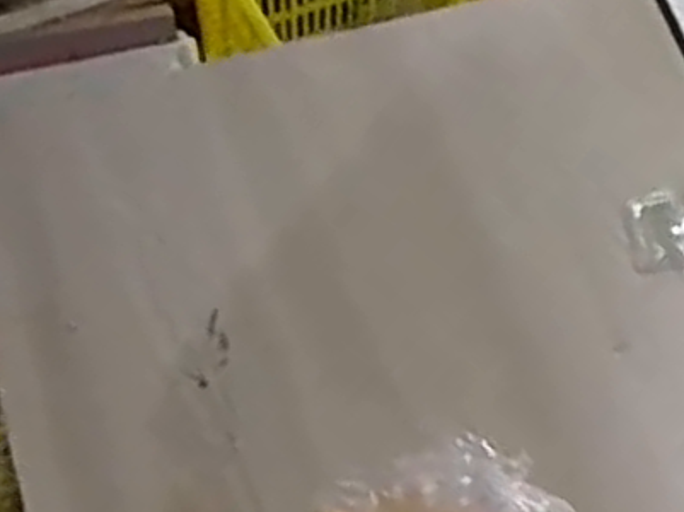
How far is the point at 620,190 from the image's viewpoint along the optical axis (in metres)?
0.898

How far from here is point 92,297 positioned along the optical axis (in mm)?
829

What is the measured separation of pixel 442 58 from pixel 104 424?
14.99 inches

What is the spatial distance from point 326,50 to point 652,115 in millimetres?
258

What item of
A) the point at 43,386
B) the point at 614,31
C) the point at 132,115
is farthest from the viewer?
the point at 614,31

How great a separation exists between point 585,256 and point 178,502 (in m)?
0.340

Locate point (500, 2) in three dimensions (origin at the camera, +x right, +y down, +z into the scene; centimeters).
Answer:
(13.2, -21.0, 100.5)

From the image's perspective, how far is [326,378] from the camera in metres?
0.832

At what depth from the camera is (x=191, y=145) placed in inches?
35.20

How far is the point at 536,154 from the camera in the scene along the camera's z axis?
91.1 cm

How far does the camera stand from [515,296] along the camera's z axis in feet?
2.827

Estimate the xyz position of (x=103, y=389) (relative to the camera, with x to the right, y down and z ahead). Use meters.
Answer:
(-0.159, 0.089, 0.805)

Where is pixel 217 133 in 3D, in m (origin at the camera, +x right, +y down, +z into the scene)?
(-0.092, -0.090, 0.900)

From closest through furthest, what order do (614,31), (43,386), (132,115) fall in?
(43,386), (132,115), (614,31)

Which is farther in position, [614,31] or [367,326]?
[614,31]

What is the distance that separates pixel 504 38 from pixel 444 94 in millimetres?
76

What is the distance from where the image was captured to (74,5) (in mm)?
1659

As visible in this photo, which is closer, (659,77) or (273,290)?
(273,290)

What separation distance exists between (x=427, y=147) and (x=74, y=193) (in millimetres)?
263

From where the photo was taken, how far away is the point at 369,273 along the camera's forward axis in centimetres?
87.0

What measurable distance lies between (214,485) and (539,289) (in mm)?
271

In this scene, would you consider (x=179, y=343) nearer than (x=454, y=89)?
Yes

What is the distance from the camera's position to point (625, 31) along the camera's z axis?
986mm
